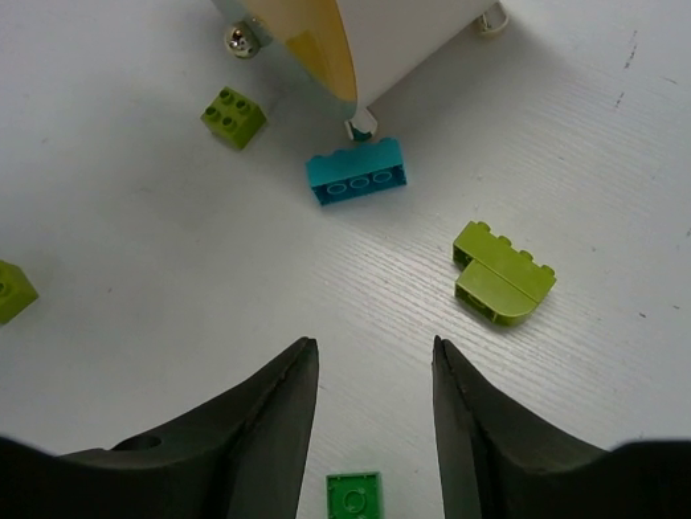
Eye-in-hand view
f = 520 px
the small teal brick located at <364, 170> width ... 0.03 meters
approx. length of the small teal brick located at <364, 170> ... 0.06 meters
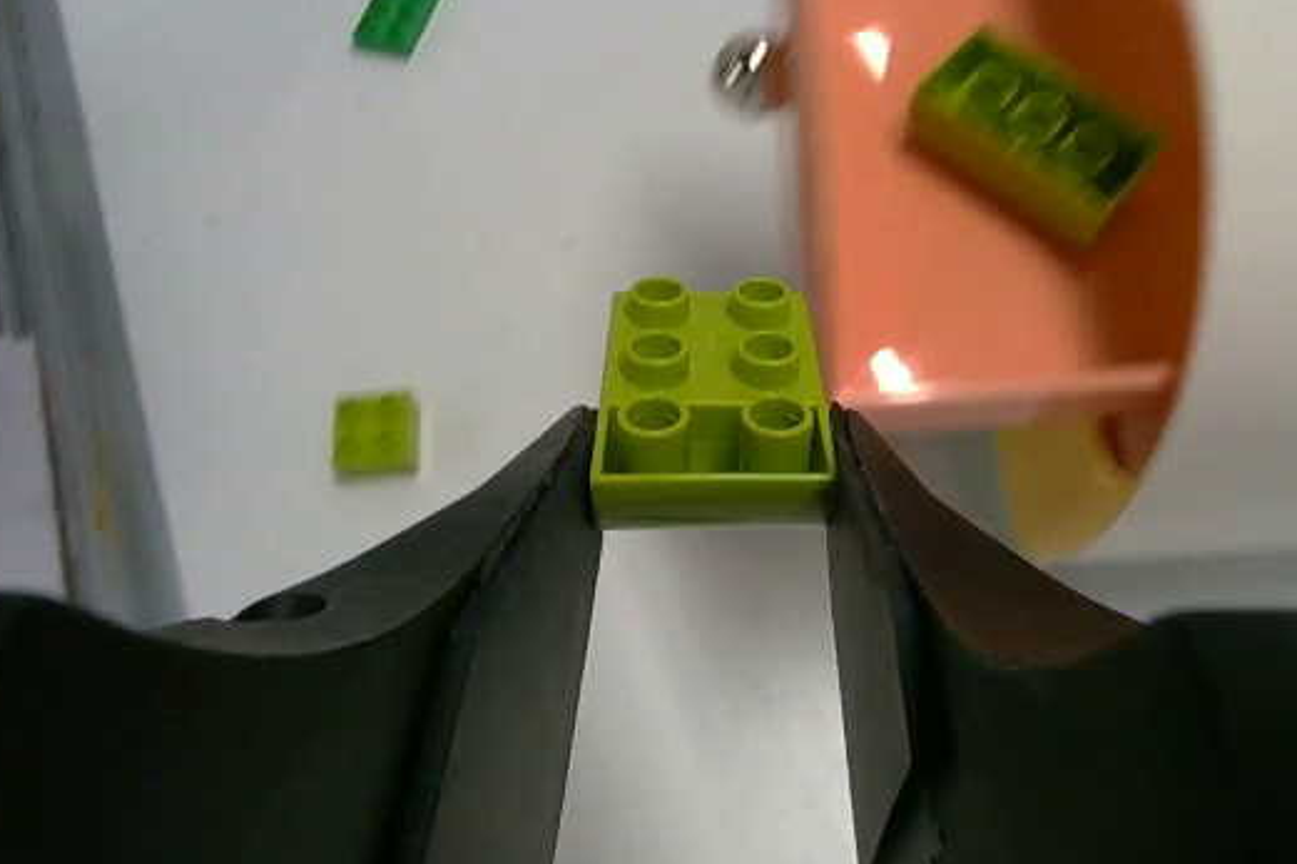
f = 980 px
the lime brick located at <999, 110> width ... 0.04 meters
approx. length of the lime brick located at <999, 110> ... 0.06 meters
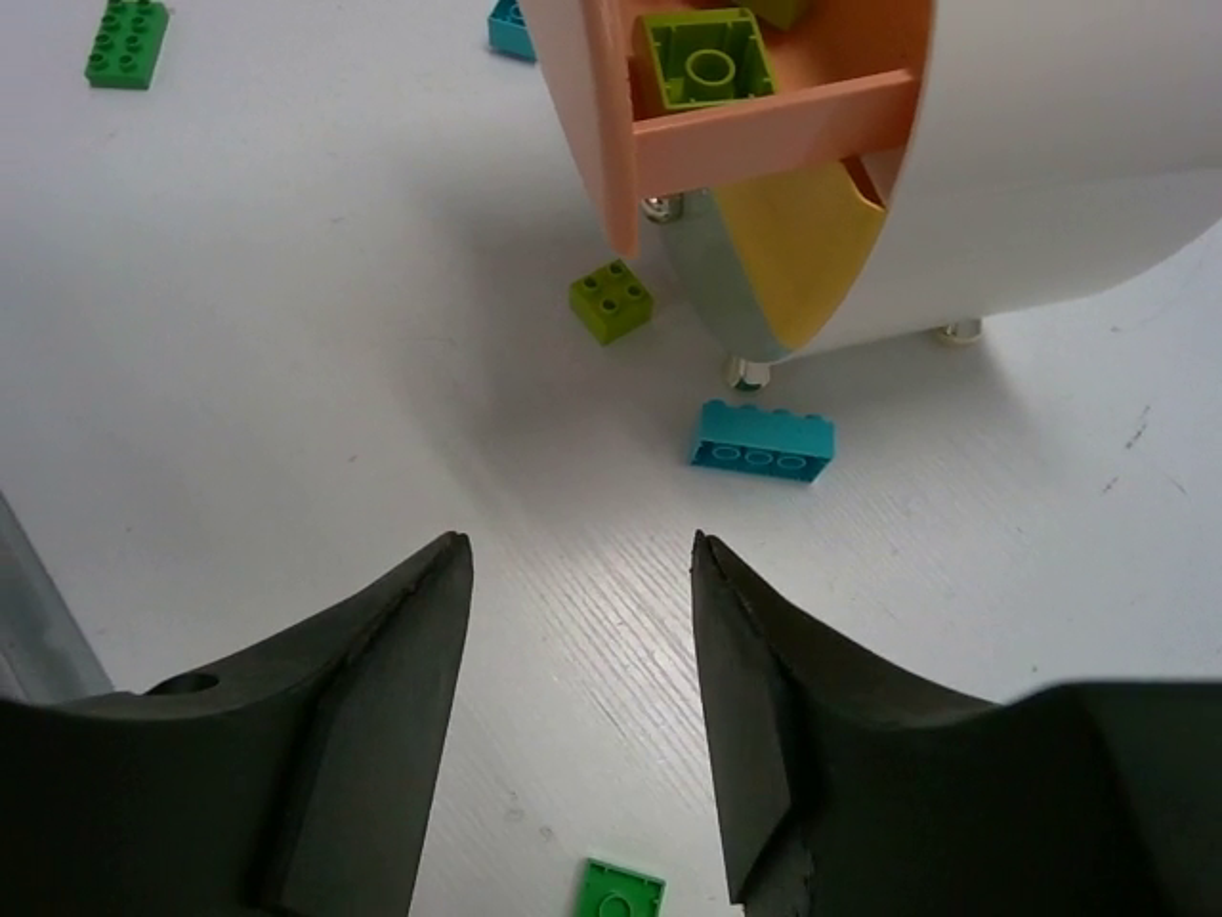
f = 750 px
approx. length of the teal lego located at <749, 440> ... 0.06 meters
